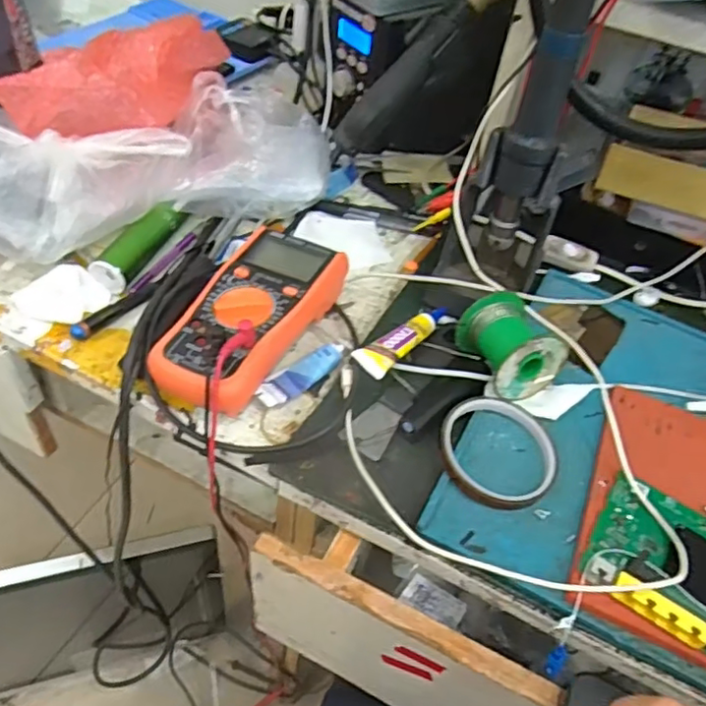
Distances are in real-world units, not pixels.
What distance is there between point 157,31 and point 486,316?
0.39 meters

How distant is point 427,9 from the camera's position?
24.20 inches

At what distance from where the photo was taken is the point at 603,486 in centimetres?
44.5

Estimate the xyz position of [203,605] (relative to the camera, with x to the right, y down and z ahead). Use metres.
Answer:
(-0.270, 0.453, 1.116)

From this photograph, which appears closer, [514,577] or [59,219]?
[514,577]

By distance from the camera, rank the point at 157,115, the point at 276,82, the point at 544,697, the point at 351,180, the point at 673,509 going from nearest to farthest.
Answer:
the point at 544,697
the point at 673,509
the point at 157,115
the point at 351,180
the point at 276,82

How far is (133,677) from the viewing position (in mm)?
1025

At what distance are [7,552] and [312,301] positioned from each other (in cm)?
106.7

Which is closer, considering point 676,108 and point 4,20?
point 4,20

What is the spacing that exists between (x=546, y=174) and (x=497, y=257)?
0.343 ft

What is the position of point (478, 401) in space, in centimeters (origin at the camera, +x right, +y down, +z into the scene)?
(9.5, 3.7, 47.2)

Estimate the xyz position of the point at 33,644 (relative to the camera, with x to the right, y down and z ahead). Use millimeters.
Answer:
(-529, 484, 1030)

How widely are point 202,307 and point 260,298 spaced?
46 mm

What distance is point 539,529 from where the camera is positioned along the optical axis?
42.5 centimetres

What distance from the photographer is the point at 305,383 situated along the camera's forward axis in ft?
1.61

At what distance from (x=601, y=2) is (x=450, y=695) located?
555mm

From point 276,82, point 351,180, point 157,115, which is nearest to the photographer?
point 157,115

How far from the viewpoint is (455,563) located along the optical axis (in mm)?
411

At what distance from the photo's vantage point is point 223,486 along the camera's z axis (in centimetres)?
61.0

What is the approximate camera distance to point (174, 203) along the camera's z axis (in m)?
0.59

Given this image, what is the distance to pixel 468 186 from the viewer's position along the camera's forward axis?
0.52 meters

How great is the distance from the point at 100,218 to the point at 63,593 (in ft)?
2.62

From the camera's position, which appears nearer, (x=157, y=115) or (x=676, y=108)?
(x=157, y=115)
